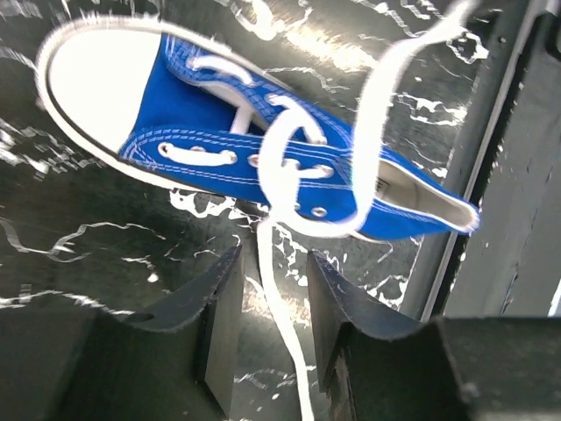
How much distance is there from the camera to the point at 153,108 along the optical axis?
0.179 m

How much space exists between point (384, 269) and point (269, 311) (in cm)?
10.0

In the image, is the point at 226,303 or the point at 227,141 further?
the point at 227,141

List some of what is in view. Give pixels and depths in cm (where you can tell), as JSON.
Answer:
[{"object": "loose lace", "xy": [289, 338]}, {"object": "shoe", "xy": [219, 132], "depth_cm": 17.6}]

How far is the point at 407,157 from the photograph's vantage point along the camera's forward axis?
10.78 inches

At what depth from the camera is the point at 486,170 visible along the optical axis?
11.79 inches

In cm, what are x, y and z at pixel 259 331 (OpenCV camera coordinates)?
(-1.6, 8.9, 25.6)

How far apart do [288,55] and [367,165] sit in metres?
0.125

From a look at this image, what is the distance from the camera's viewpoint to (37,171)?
0.206 meters

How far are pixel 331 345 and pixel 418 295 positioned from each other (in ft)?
0.779

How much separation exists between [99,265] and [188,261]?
0.057 metres

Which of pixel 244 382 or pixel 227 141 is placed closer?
pixel 227 141

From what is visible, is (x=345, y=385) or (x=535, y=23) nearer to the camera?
(x=345, y=385)

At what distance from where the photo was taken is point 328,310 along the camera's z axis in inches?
3.64

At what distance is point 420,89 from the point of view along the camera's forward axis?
0.270m

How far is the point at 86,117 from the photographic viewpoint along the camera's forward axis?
0.176 meters

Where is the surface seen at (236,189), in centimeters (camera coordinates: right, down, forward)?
(-2.6, -1.4, 19.9)

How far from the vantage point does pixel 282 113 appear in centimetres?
17.2
